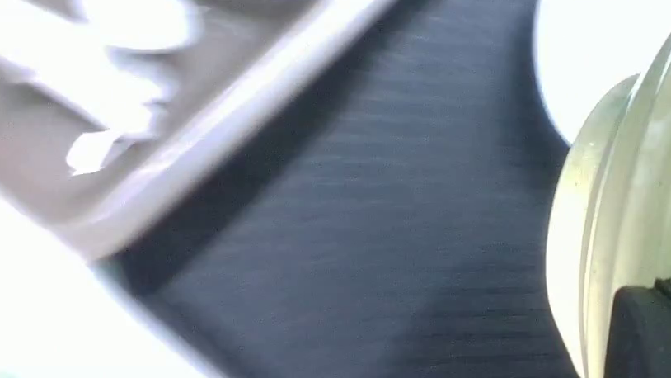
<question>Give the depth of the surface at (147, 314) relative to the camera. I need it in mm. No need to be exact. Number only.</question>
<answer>329</answer>
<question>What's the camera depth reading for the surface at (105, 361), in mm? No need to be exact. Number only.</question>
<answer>308</answer>
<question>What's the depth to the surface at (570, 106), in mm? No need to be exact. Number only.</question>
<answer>377</answer>
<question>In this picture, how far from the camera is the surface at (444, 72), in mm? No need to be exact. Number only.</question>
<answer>378</answer>
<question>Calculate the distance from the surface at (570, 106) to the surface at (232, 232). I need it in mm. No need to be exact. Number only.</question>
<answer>182</answer>
